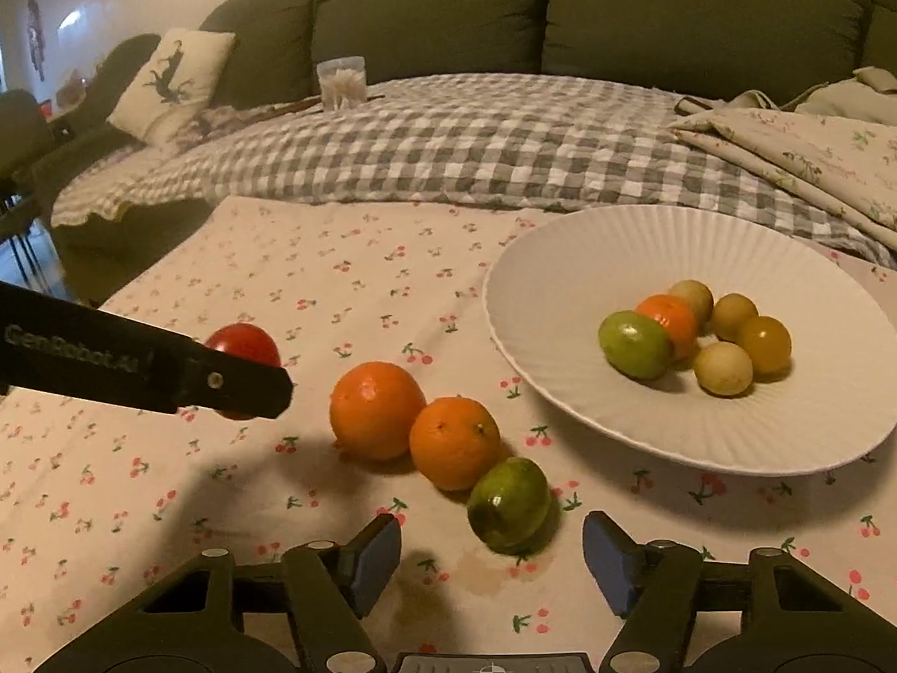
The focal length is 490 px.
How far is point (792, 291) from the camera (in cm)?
23.8
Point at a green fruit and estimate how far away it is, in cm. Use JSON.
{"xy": [509, 504], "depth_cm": 16.4}
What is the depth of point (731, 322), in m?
0.228
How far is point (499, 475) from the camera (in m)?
0.170
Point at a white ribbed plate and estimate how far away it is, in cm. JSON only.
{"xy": [818, 437], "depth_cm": 15.8}
